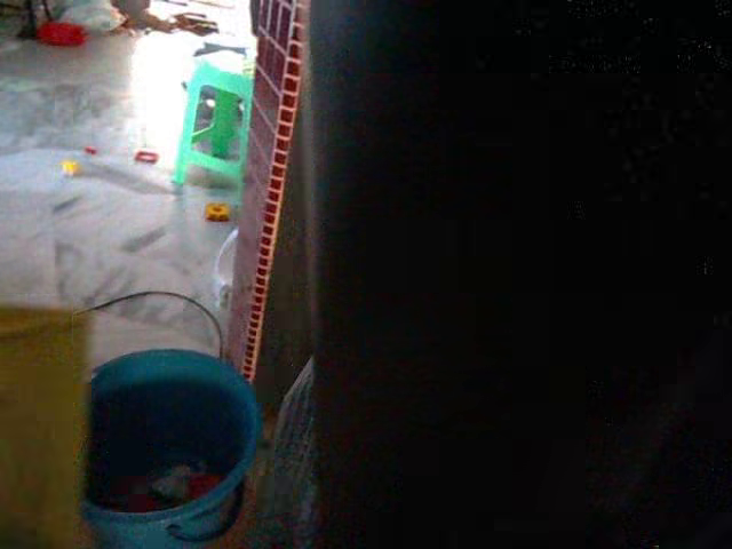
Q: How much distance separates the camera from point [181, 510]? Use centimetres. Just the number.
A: 53.2
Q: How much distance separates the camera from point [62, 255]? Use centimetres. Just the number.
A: 115.9
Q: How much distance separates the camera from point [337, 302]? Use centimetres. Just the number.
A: 5.8
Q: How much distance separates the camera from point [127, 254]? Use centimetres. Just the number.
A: 121.3
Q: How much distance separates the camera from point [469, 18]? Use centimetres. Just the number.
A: 4.8
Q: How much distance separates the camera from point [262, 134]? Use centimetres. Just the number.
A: 62.2
